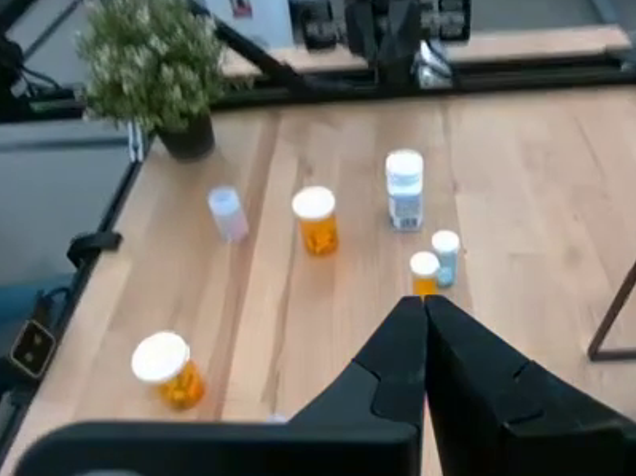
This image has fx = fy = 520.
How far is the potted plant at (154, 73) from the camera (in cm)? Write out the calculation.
Actual size ~ 15.2 cm
Edge pixels: (131, 121), (189, 2)
Size in pixels = sqrt((189 - 131)**2 + (121 - 2)**2) = 132 px
Depth = focal length * actual size / size in pixels = 520 * 15.2 / 132 = 59.9 cm
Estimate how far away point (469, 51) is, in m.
0.83
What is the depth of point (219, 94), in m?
0.62
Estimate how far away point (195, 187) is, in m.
0.67
